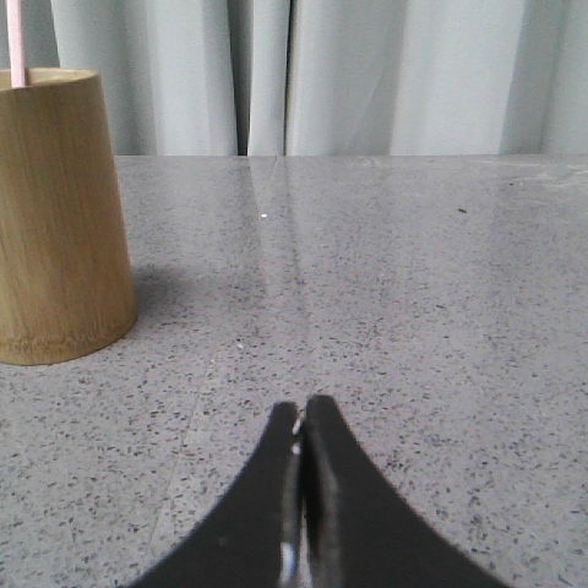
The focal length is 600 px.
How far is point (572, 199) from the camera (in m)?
0.515
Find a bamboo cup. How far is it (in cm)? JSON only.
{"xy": [22, 170], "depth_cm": 25.2}
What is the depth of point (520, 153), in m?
0.681
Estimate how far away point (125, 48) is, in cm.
66.0
